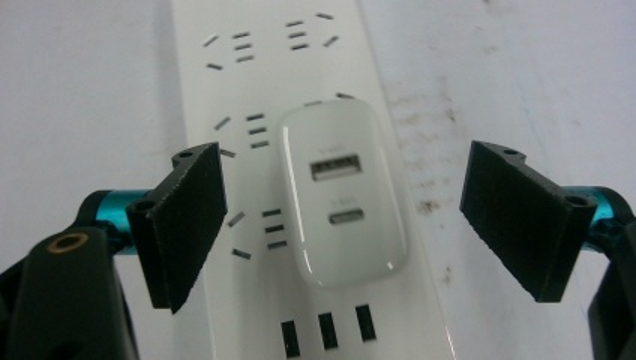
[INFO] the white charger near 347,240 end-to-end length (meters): 0.074
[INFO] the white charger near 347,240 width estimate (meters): 0.041
